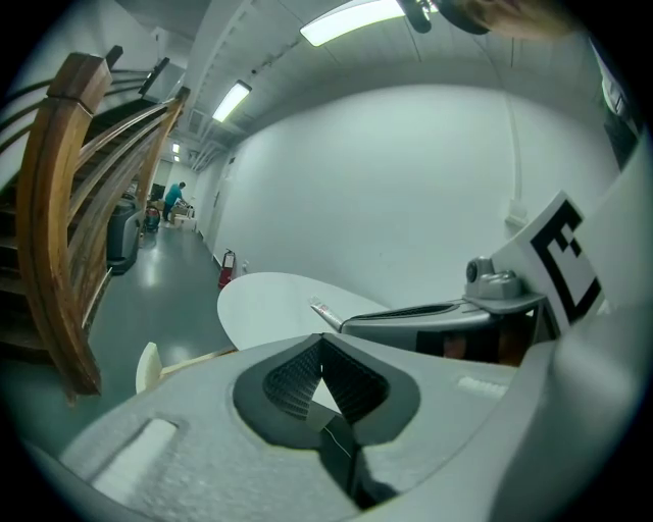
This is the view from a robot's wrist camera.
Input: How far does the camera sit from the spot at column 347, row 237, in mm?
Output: 838 millimeters
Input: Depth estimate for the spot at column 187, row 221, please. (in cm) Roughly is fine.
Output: 345 centimeters
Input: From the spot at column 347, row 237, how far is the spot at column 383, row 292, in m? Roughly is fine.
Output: 0.35 meters
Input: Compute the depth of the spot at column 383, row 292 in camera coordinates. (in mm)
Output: 700 millimeters
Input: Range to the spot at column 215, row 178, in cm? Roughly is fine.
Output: 291 centimeters
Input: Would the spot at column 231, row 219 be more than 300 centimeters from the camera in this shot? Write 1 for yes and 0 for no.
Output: 0
